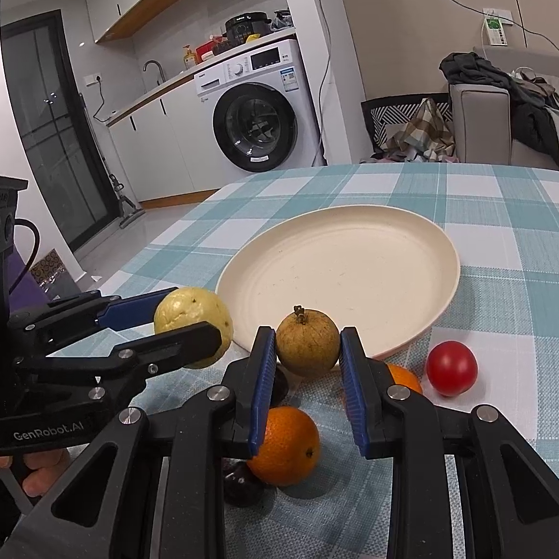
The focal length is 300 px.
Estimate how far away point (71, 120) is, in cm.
152.8
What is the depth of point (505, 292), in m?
0.193
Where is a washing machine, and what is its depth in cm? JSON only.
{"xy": [256, 97], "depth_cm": 121.5}
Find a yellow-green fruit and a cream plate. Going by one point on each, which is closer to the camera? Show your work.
Yellow-green fruit: at (307, 335), depth ≈ 10.9 cm
Cream plate: at (382, 269), depth ≈ 24.5 cm
Depths: 10.9 < 24.5
Closer to the camera: yellow-green fruit
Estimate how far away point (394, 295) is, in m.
0.218
